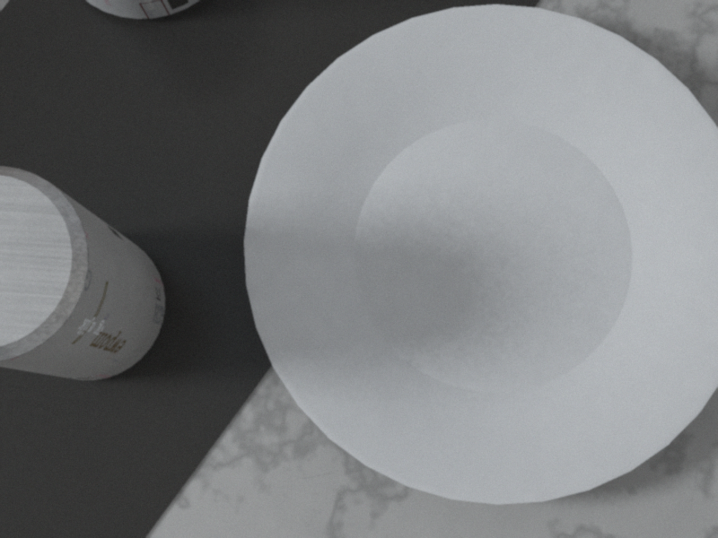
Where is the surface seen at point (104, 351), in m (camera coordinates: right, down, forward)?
(-0.098, 0.032, 0.390)

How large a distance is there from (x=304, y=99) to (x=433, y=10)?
0.263 feet

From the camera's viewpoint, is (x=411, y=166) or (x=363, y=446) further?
(x=411, y=166)

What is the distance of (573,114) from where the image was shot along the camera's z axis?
0.449 m

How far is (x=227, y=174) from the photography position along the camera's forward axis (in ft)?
1.506

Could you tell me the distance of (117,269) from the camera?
36.9 cm

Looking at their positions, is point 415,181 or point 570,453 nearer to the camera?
point 570,453

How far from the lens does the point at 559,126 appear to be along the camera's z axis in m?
0.451

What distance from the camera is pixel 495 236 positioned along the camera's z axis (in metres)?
0.446

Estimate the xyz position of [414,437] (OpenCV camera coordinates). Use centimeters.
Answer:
(2.3, 7.0, 42.2)

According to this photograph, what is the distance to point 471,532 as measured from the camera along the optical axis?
1.415 feet

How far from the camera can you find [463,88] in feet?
1.483

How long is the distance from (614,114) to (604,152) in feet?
0.057

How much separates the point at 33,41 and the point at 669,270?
1.007 feet

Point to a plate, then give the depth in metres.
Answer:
(491, 254), 0.445 metres

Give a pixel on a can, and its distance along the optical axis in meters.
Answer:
[70, 286], 0.330 meters

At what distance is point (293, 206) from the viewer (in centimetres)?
43.9

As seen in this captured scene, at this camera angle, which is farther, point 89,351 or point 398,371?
point 398,371

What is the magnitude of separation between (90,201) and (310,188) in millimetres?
103
